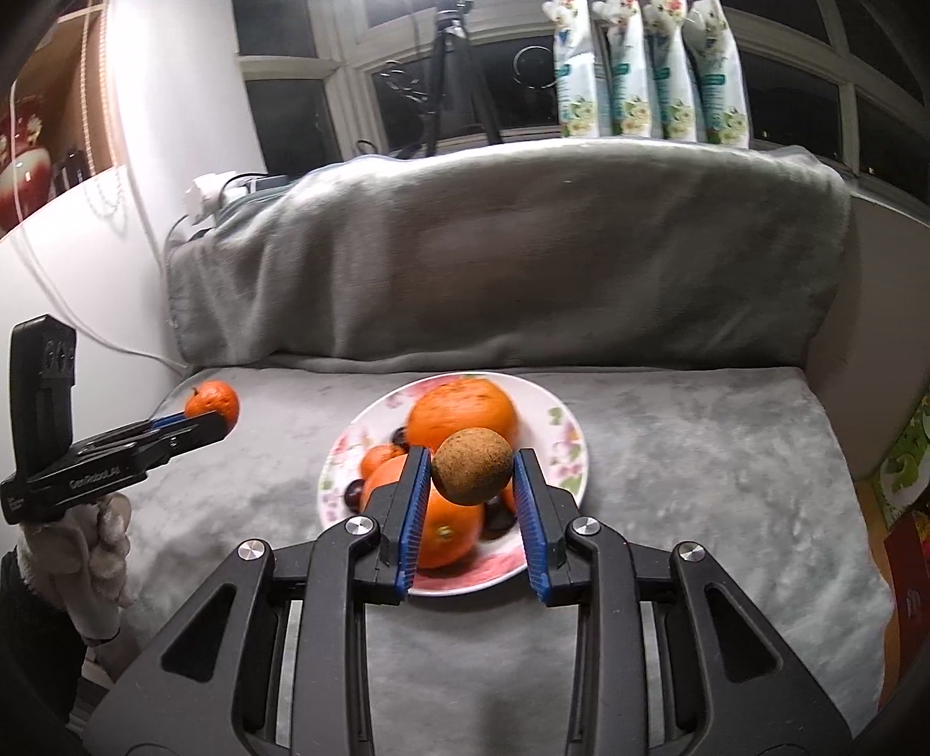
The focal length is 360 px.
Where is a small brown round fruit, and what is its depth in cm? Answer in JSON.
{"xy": [471, 464], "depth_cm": 11.2}
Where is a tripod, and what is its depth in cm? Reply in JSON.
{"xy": [437, 81], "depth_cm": 27.8}
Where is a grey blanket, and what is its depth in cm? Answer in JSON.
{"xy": [523, 255], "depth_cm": 27.2}
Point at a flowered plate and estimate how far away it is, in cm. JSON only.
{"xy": [566, 430], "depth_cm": 22.9}
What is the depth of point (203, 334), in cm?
42.7
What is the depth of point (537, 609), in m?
0.161
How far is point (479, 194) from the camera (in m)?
0.252
